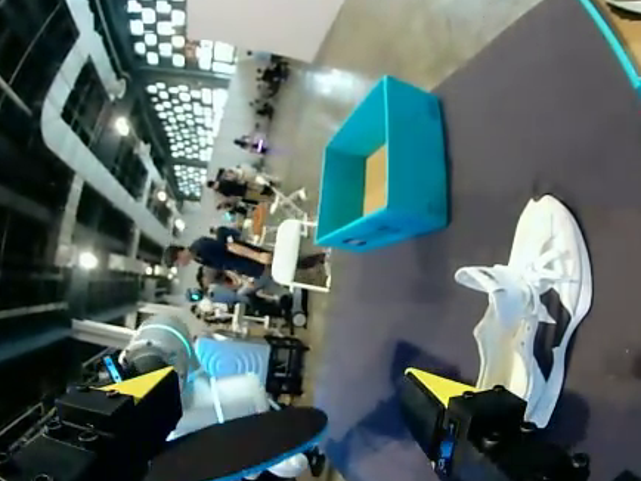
is the surface at column 74, row 151 closer than 3 m to the camera
Return a boolean.
false
Which is closer: the surface at column 327, row 50, the surface at column 104, row 165? Tell me briefly.
Looks like the surface at column 327, row 50.
Of the surface at column 132, row 152 and the surface at column 501, row 409, which is a longer way from the camera? Tell me briefly.
That's the surface at column 132, row 152.
the depth at the surface at column 203, row 199? Tell me briefly.
Close to 6.74 m.
Taking depth into account, what's the distance between the surface at column 501, row 409 and the surface at column 442, row 412? Tell me briefly.
0.02 m
